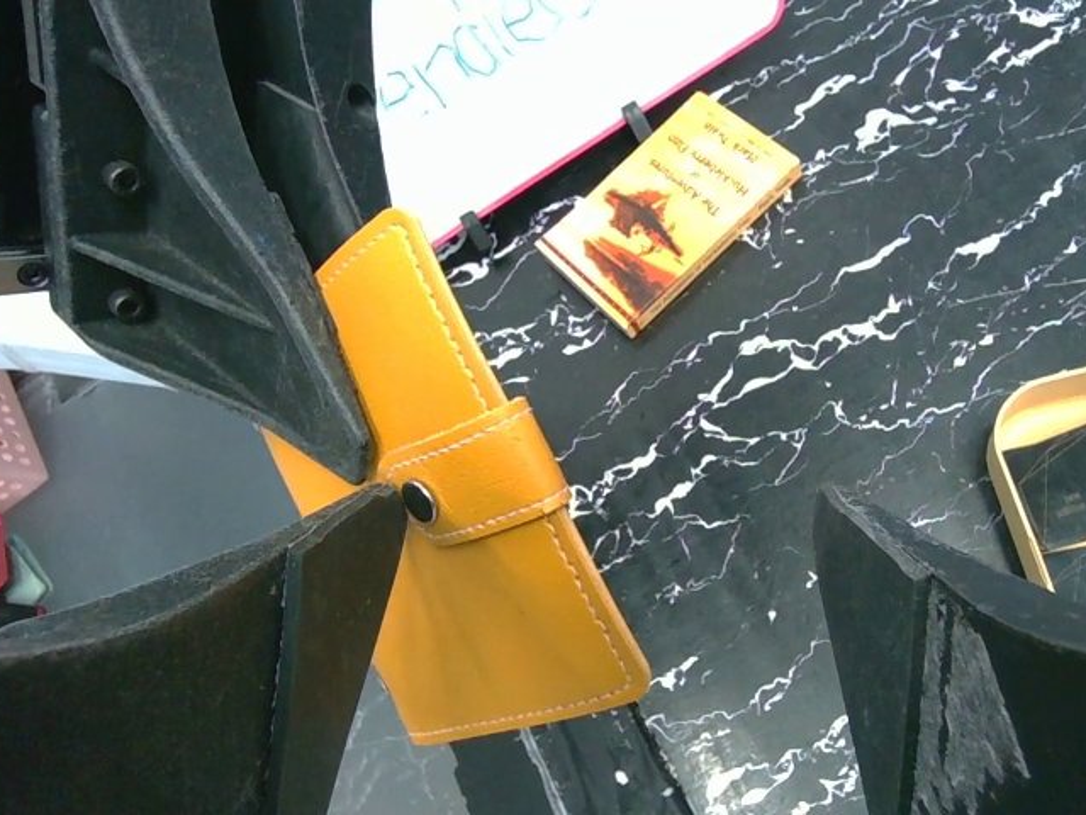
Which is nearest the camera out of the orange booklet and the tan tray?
tan tray
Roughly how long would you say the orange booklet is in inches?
6.9
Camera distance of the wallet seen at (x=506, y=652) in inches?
5.8
